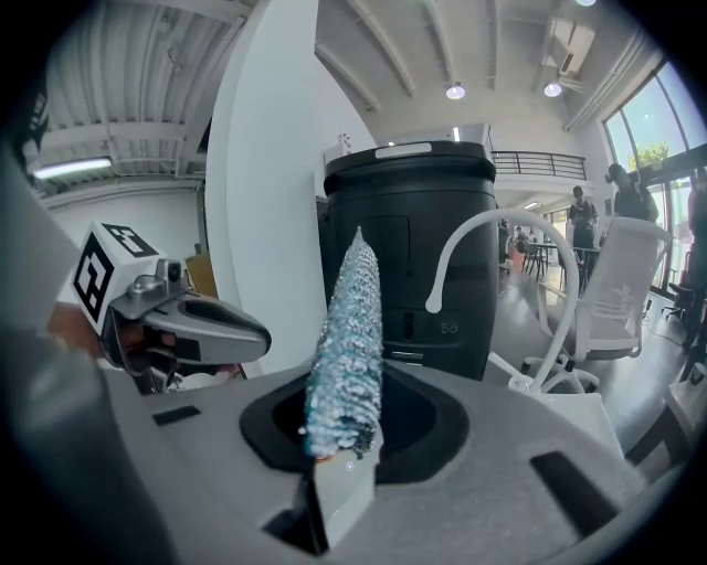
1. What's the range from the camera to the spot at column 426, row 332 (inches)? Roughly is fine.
About 18 in.
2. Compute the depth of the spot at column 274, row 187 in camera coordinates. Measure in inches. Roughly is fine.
About 13 in.
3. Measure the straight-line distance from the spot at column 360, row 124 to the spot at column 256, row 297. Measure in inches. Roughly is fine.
About 123 in.
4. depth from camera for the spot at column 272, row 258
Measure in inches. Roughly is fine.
About 14 in.
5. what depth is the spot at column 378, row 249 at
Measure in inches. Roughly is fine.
About 18 in.
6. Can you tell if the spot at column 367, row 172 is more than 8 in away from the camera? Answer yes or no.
Yes.
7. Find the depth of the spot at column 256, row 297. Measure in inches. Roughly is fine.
About 13 in.
